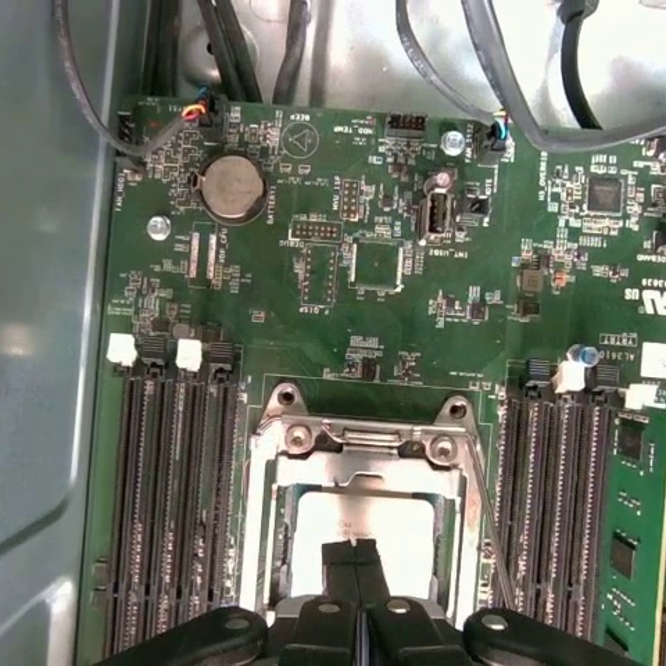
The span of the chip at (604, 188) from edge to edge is 0.4 inches.
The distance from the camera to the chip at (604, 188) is 7.1 inches.
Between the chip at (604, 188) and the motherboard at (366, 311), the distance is 3.5 inches.
